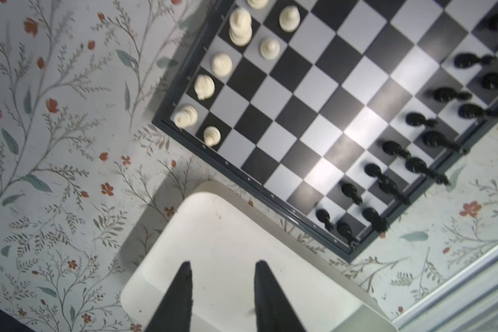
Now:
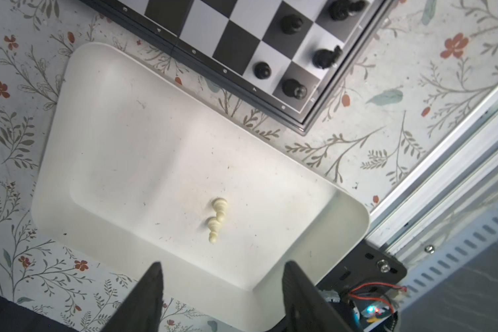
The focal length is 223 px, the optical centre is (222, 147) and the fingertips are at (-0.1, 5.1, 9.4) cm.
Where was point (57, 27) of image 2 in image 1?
[165, 156]
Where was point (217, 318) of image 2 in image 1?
out of view
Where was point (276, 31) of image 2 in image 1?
[337, 191]
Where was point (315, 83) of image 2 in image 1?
[362, 228]
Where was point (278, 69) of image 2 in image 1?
[335, 215]
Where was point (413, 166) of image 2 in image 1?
[433, 288]
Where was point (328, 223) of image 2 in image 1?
[354, 328]
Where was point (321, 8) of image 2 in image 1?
[373, 182]
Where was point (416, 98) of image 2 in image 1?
[439, 240]
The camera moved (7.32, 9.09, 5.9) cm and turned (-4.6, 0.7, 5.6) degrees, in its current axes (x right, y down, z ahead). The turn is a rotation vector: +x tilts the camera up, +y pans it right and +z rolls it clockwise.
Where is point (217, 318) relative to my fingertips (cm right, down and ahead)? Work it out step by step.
Match in image 1: out of view, so can't triangulate
Estimated depth ≈ 24.0 cm
Right of the camera ≈ -0.5 cm
Down from the camera ≈ 17.2 cm
Offset = (right, down, depth) − fingertips = (-0.5, 17.2, 24.0) − (-0.1, 5.1, 9.4) = (-0.4, 12.1, 14.6) cm
Between the fingers? no
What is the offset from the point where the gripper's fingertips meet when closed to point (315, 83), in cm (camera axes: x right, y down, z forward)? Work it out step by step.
Match in image 1: (362, 228)
Lens distortion: small, but non-square pixels can throw off triangulation
Estimated depth ≈ 17.3 cm
Right of the camera ≈ 7.3 cm
Down from the camera ≈ -4.6 cm
Offset = (right, down, depth) − fingertips = (7.3, -4.6, 17.3) − (-0.1, 5.1, 9.4) = (7.4, -9.7, 7.9) cm
Between the fingers? no
